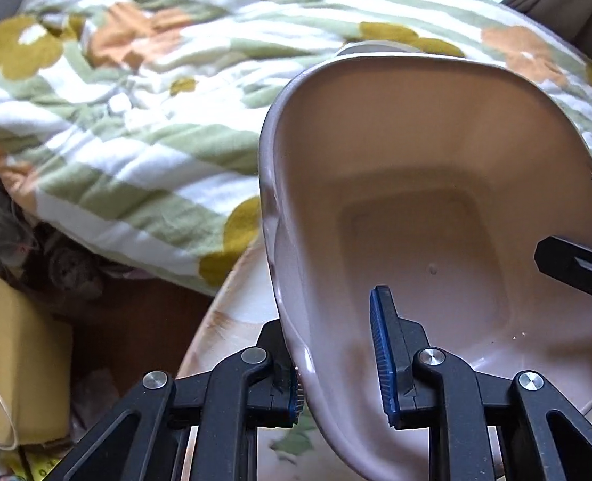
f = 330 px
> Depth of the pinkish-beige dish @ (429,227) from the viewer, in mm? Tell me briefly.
149 mm, roughly.
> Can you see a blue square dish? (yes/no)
no
